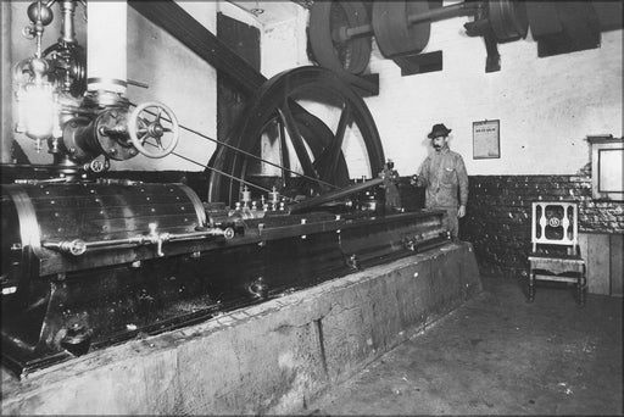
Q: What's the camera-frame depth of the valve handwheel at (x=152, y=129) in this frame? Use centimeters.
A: It's roughly 408.3 centimeters from the lens.
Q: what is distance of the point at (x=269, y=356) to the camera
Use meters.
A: 4.711 meters or so.
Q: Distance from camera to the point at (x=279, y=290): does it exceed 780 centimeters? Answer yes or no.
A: No
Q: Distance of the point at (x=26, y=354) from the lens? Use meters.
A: I'd say 3.789 meters.
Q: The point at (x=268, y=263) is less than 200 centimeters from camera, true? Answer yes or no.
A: No
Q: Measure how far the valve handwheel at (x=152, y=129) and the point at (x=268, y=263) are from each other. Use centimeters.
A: It comes to 187.7 centimeters.
